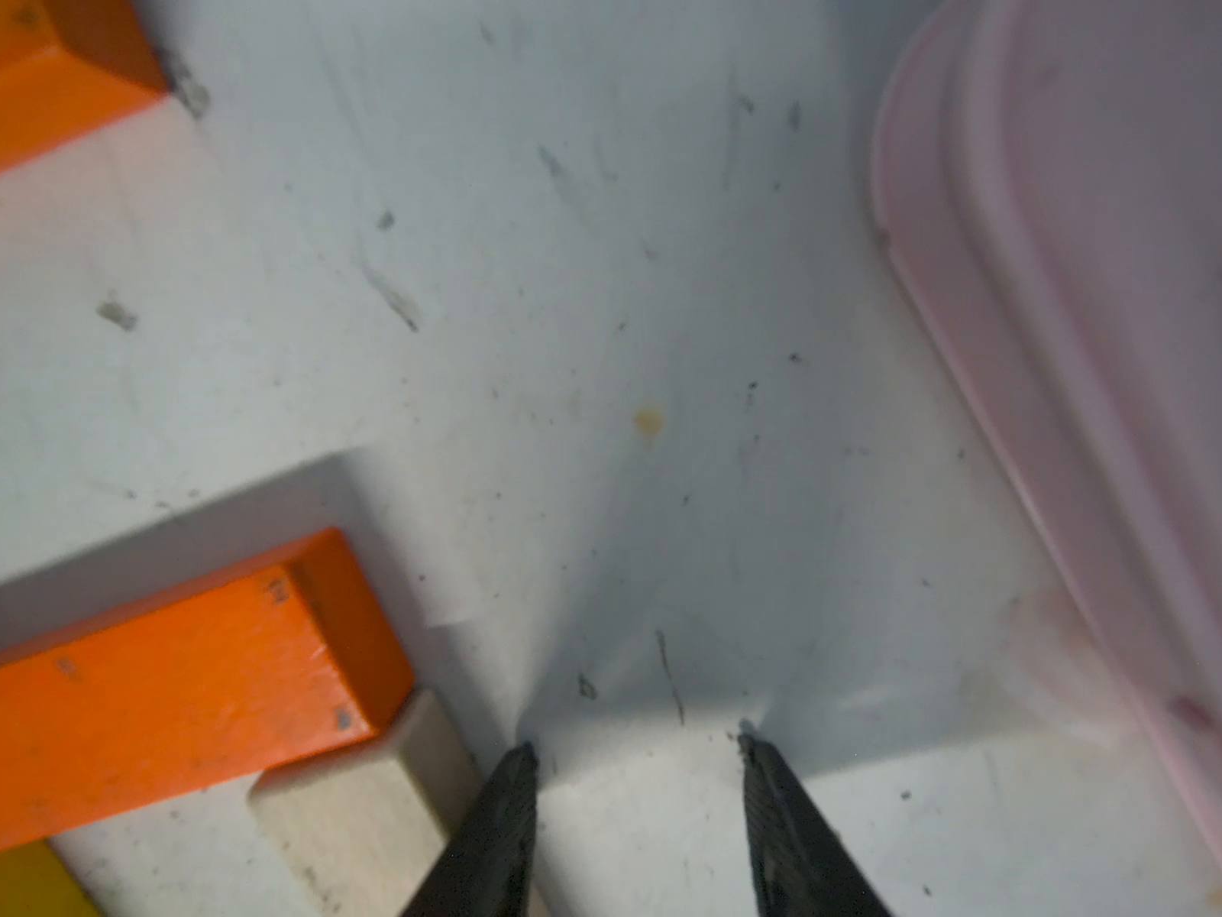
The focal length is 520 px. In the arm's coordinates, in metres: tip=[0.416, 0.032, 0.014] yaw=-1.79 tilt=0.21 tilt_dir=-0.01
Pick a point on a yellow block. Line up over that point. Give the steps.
Yellow block: at (15, 883)
Going straight down, the gripper lands at: (627, 768)
Error right in the picture ≈ -0.118 m
Error up in the picture ≈ -0.024 m
Picture right, in the arm's axes = (cos(yaw), sin(yaw)) = (cos(-1.79), sin(-1.79)) = (-0.217, -0.976)
Picture up, in the arm's axes = (-sin(yaw), cos(yaw)) = (0.976, -0.217)
Move = error right × picture right + error up × picture up = -0.118 × (-0.217, -0.976) + (-0.024) × (0.976, -0.217) = (0.002, 0.120) m
New position = tip + move = (0.416, 0.032) + (0.002, 0.120) = (0.418, 0.152) m
Length of the move = √(0.002² + 0.120²) = 0.120 m
Lined up before moving (within 0.02 m)? 0.120 ≥ 0.02, so no
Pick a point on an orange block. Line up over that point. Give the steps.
Orange block: at (239, 673)
Going straight down, the gripper lands at: (627, 768)
Error right in the picture ≈ -0.057 m
Error up in the picture ≈ 0.027 m
Picture right, in the arm's axes = (cos(yaw), sin(yaw)) = (cos(-1.79), sin(-1.79)) = (-0.217, -0.976)
Picture up, in the arm's axes = (-sin(yaw), cos(yaw)) = (0.976, -0.217)
Move = error right × picture right + error up × picture up = -0.057 × (-0.217, -0.976) + 0.027 × (0.976, -0.217) = (0.039, 0.050) m
New position = tip + move = (0.416, 0.032) + (0.039, 0.050) = (0.455, 0.082) m
Length of the move = √(0.039² + 0.050²) = 0.063 m
Lined up before moving (within 0.02 m)? 0.063 ≥ 0.02, so no
